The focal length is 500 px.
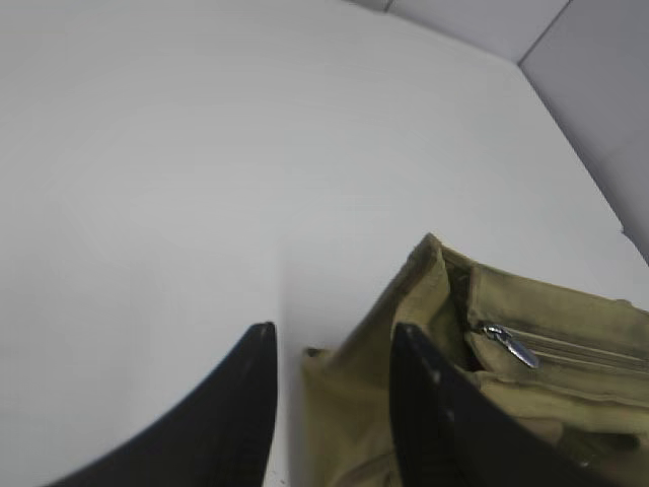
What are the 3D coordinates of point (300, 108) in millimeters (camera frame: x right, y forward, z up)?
(-28, 516, 126)

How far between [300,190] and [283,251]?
74mm

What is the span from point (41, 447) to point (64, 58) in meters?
0.327

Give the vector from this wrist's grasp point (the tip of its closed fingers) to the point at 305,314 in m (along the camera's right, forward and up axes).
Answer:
(-0.017, 0.225, -0.026)

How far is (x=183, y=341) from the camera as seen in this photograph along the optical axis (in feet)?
0.978

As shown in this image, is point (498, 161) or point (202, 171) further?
point (498, 161)

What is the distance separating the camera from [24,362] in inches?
10.19

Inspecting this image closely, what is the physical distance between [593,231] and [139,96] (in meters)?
0.504

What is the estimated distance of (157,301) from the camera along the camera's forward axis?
309 millimetres

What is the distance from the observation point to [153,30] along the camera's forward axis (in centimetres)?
50.8

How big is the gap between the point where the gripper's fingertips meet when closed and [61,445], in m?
0.192

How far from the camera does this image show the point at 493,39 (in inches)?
32.69

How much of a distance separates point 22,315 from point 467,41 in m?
0.779

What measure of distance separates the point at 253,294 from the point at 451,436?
0.276 metres

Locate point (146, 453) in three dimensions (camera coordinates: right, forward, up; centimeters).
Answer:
(-2.4, 6.8, -3.0)

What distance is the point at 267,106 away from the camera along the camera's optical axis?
1.629ft

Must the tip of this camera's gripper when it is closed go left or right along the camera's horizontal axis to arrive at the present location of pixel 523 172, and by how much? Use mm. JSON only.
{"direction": "right", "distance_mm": 237}

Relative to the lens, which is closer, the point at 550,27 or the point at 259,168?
the point at 259,168

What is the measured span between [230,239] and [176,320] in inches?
3.08

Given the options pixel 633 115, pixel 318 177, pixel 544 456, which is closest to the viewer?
pixel 544 456

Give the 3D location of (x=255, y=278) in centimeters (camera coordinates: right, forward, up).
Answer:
(-5.1, 34.9, -3.4)

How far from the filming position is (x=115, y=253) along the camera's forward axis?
0.321m

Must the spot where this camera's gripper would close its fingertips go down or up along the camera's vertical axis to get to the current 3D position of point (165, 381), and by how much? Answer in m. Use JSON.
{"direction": "down", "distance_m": 0.052}

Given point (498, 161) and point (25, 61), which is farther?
point (498, 161)

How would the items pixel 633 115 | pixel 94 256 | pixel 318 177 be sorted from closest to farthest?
pixel 94 256
pixel 318 177
pixel 633 115

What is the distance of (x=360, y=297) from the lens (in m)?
0.373

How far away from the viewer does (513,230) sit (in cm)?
51.3
